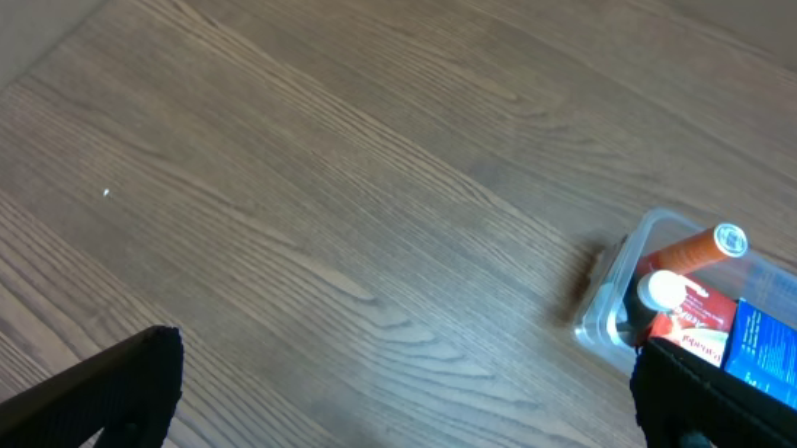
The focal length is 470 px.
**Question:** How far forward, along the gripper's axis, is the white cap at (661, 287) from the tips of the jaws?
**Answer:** 0.229 m

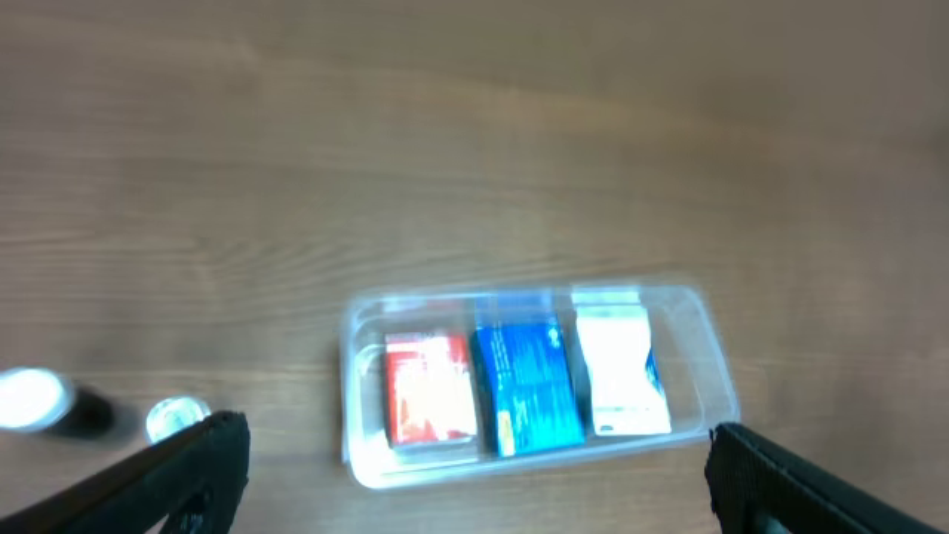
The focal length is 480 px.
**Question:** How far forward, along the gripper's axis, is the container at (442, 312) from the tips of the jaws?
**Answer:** 0.334 m

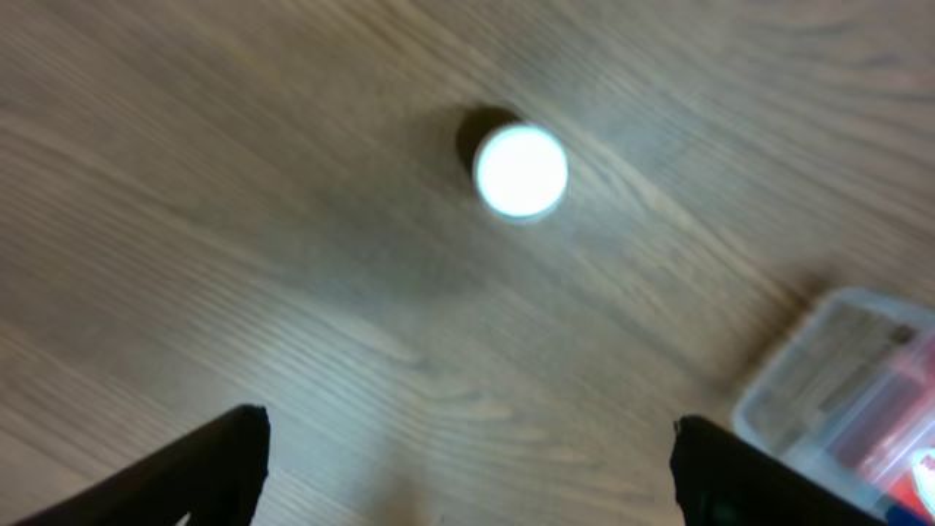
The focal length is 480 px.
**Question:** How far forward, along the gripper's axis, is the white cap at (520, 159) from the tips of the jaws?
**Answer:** 0.081 m

